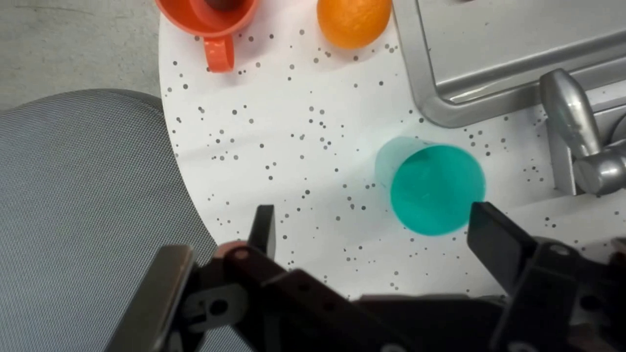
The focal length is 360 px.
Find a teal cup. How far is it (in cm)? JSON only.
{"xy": [436, 191], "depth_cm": 19.2}
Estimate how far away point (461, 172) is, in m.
0.183
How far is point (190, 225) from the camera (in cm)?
35.1
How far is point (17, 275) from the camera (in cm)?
36.8
